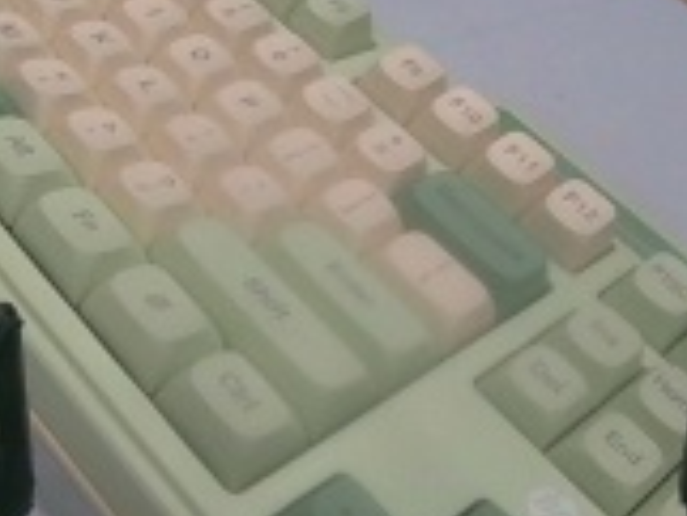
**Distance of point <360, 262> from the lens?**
Estimated at 20 centimetres.

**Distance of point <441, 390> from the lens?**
Estimated at 18 centimetres.

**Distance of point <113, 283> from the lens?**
Estimated at 17 centimetres.

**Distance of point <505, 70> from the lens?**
Estimated at 35 centimetres.

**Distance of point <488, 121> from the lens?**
Estimated at 23 centimetres.

